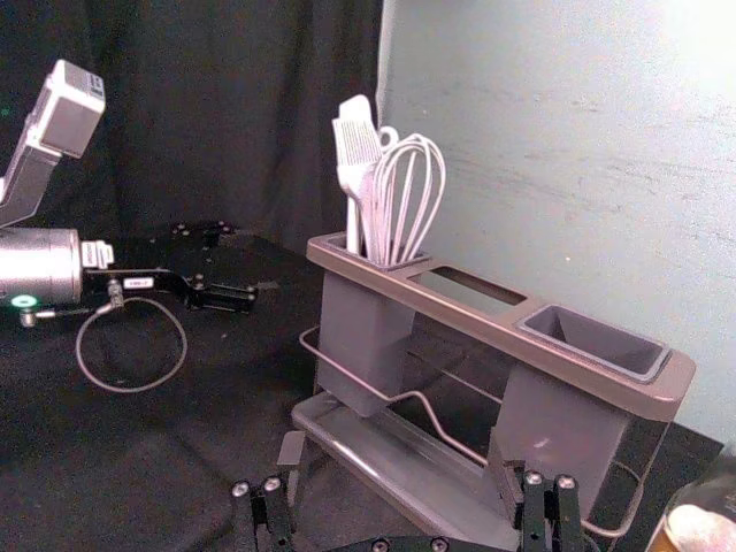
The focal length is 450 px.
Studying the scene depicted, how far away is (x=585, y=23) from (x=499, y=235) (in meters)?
0.350

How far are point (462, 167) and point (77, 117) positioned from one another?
2.258 feet

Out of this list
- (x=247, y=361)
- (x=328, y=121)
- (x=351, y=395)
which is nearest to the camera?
(x=351, y=395)

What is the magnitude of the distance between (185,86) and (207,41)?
80mm

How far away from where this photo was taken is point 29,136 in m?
0.260

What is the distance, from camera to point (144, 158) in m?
0.758

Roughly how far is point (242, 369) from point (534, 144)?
59.3cm

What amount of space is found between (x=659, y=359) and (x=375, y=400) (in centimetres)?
18.8

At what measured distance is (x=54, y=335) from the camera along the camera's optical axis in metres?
0.448

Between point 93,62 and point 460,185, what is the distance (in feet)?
2.045

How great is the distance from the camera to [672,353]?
0.227 m

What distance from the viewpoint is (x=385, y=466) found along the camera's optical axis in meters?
0.347

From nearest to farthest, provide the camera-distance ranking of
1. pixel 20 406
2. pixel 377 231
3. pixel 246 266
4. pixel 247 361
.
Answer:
pixel 377 231 < pixel 20 406 < pixel 247 361 < pixel 246 266

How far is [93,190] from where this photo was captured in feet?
2.385

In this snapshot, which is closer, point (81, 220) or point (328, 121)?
point (81, 220)

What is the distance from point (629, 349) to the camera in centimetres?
23.8

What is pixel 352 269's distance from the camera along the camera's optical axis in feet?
0.970

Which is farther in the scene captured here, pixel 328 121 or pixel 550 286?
pixel 328 121

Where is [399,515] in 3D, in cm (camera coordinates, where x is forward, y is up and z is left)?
(31.1, -16.5, -2.2)

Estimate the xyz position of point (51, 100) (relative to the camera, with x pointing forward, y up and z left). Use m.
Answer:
(0.248, 0.098, 0.175)

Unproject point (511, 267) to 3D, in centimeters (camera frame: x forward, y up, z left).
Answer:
(82.8, 1.8, -26.3)

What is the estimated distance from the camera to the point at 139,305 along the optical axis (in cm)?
52.3

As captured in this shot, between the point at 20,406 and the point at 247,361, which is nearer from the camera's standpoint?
the point at 20,406
